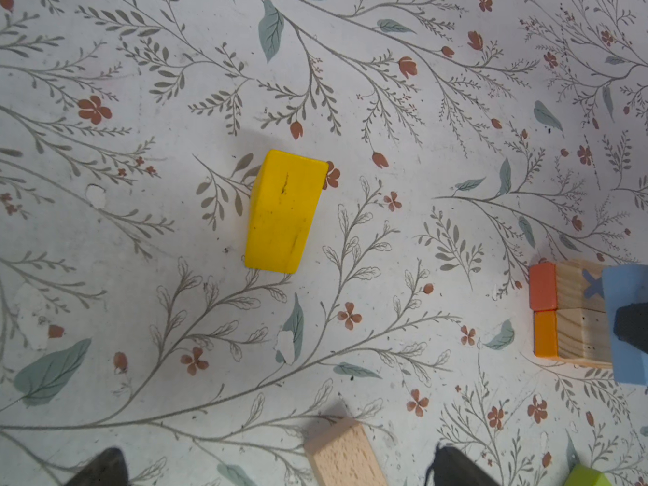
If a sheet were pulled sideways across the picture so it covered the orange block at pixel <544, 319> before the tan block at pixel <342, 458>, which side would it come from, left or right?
right
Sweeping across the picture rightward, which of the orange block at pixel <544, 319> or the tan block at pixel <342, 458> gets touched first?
the tan block
